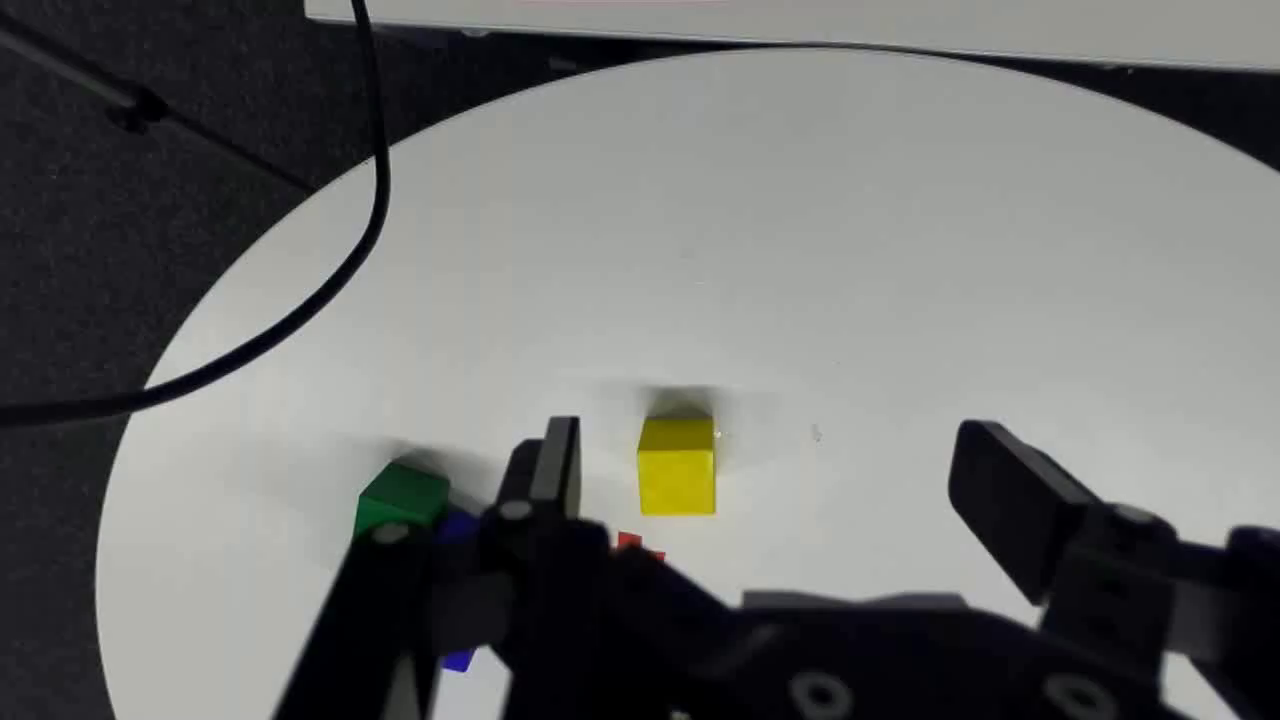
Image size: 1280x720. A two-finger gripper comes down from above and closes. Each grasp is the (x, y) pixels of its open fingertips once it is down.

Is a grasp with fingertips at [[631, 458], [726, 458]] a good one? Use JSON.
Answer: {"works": true}

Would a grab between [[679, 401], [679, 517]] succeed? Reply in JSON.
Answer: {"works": true}

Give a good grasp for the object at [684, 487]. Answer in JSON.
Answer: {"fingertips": [[628, 461], [729, 459]]}

